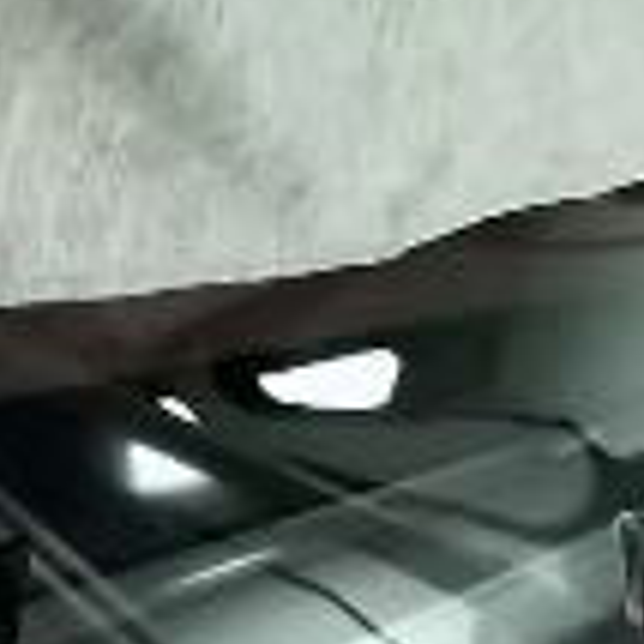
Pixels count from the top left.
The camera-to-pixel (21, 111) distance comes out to 16.5 centimetres.
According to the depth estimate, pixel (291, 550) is 29.8 centimetres from the camera.
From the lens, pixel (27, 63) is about 16.2 centimetres away.
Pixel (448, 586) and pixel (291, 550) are 7.3 centimetres apart.
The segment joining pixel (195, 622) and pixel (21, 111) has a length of 14.2 centimetres.
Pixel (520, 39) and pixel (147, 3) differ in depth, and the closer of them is pixel (147, 3).
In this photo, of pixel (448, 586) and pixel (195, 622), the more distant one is pixel (448, 586).
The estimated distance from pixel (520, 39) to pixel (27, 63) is 10.3 centimetres.
